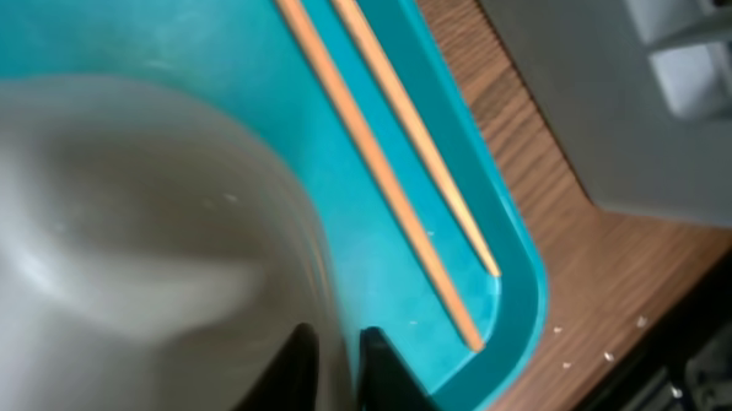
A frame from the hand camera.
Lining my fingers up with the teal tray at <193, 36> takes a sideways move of 0.05m to the left.
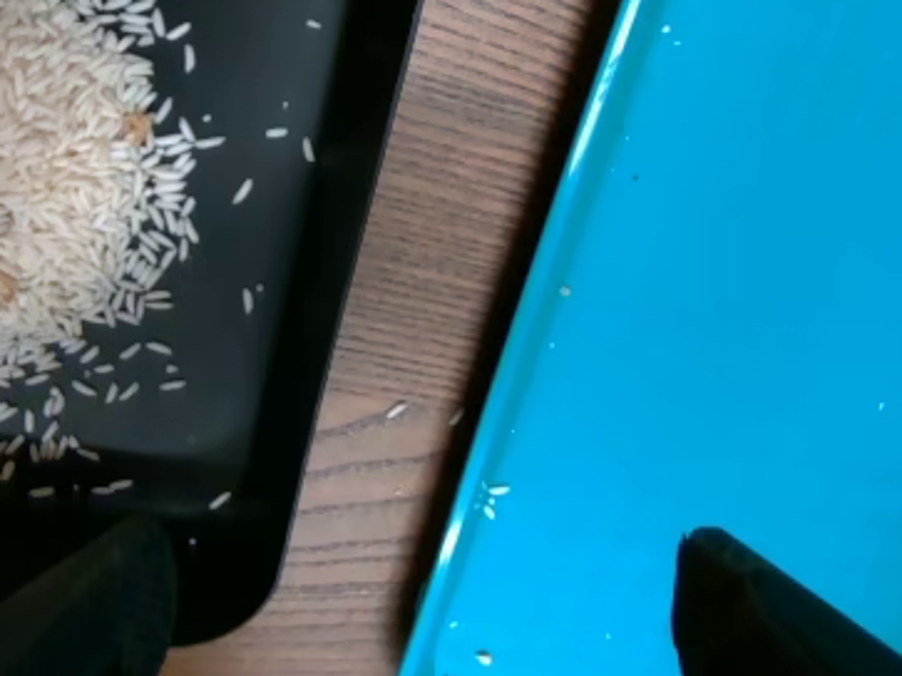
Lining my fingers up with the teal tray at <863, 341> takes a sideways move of 0.14m to the right.
